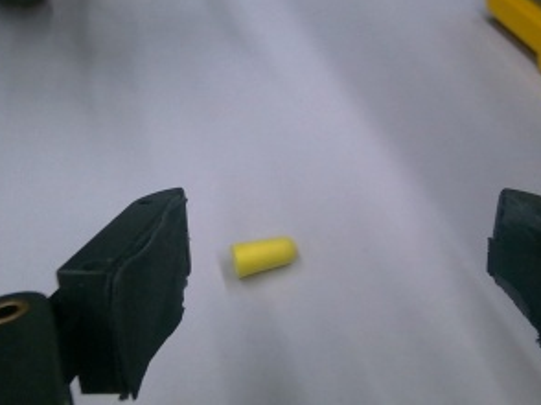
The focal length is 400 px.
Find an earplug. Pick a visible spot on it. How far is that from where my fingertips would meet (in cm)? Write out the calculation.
Where the fingertips would meet: pixel (336, 207), depth ≈ 11.2 cm
Earplug: pixel (264, 256), depth ≈ 14.6 cm
Ahead = object depth - fingertip depth = 14.6 - 11.2 = 3.4 cm
Right of the fingertips ≈ -2.4 cm
Down from the fingertips ≈ 2.0 cm
Straight-line distance = sqrt(ahead^2 + right^2 + down^2) = sqrt(3.4^2 + (-2.4)^2 + 2.0^2) = 4.6 cm
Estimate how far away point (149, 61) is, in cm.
23.2
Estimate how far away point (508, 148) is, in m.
0.213
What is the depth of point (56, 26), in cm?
24.6
